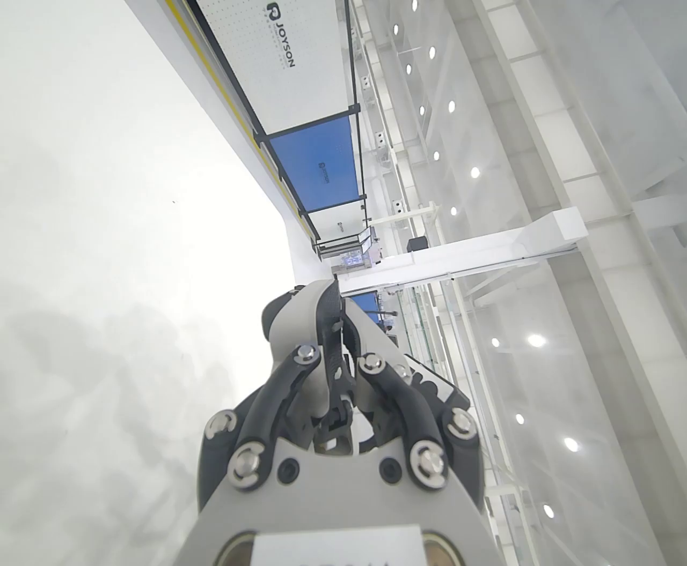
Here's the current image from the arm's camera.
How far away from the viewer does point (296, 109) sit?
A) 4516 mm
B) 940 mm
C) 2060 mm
C) 2060 mm
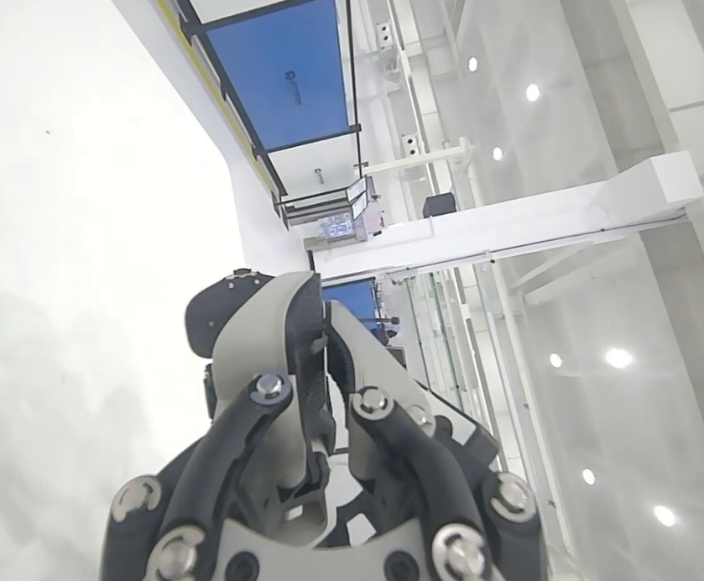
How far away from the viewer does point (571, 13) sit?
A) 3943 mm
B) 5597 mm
A) 3943 mm
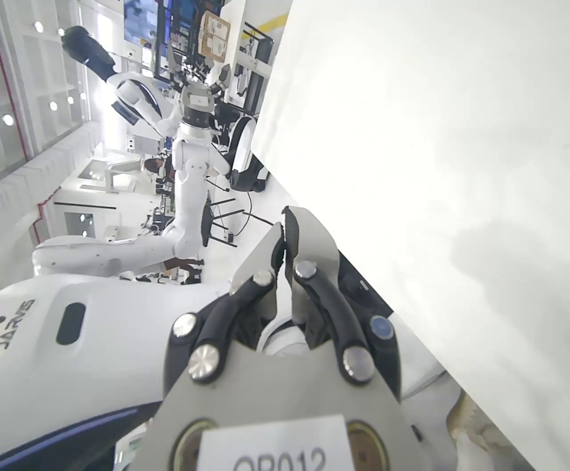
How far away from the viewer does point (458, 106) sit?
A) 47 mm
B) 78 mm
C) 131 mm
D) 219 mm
D) 219 mm
